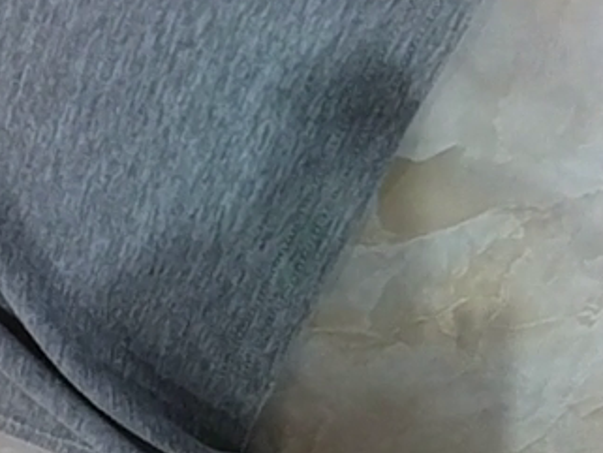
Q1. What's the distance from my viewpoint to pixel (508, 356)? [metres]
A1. 0.213 metres

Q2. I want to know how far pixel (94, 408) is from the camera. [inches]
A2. 8.0 inches

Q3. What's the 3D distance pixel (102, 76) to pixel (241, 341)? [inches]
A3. 3.7 inches

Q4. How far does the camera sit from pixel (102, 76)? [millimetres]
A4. 178 millimetres

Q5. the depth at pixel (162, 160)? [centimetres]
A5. 18.8 centimetres

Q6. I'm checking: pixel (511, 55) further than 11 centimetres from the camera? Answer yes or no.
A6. Yes

